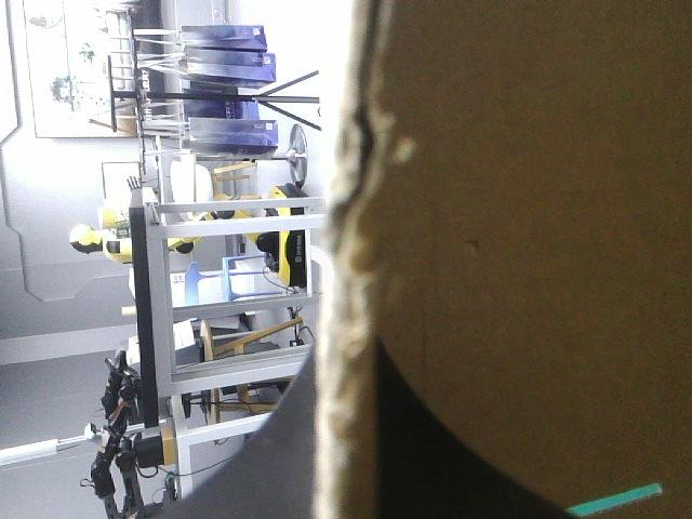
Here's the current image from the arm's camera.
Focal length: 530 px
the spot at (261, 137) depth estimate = 2.23 m
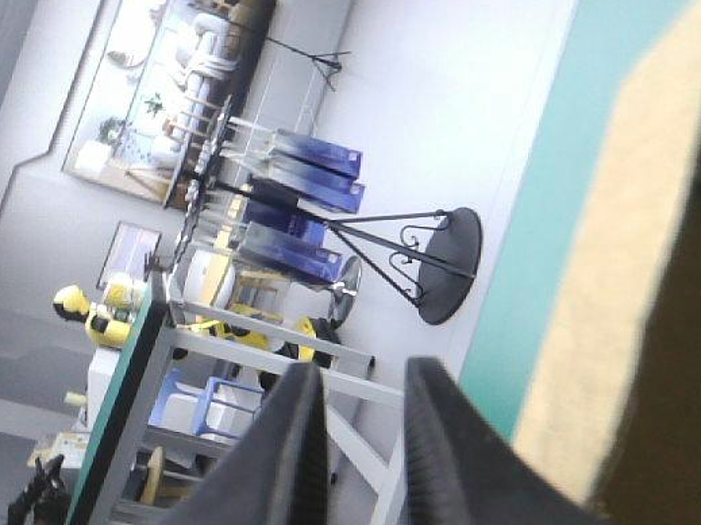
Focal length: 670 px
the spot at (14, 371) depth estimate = 4.95 m
